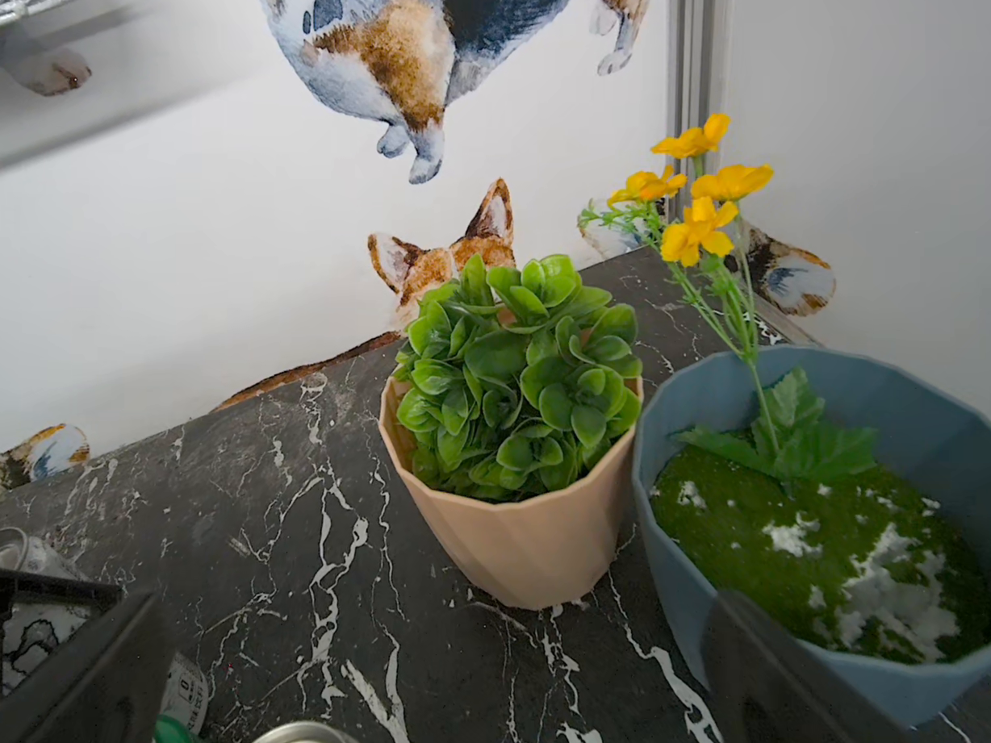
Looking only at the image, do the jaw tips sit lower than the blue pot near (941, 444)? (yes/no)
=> Yes
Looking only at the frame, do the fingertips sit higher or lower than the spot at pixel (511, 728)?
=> Higher
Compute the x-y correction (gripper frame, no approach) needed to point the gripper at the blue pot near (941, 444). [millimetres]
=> right: 211 and down: 61
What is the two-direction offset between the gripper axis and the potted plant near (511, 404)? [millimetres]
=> right: 33 and down: 64
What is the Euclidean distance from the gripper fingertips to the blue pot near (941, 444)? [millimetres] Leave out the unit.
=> 249
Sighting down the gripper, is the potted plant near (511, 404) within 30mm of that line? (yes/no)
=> No
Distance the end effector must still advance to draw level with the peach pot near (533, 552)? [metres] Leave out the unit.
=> 0.119
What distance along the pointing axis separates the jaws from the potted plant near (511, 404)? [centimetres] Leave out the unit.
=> 14.7
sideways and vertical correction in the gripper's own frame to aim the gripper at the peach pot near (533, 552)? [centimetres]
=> right: 4.4 and down: 12.3
